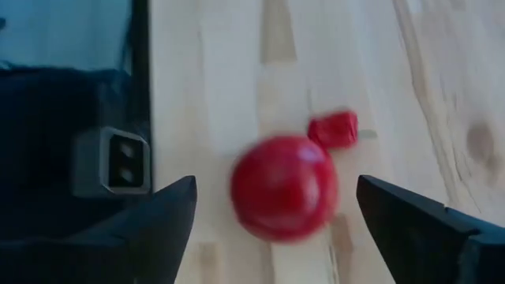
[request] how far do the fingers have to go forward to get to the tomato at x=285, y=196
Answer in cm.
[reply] 2.6
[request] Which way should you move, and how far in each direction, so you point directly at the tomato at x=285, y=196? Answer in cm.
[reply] right by 0.5, down by 2.1
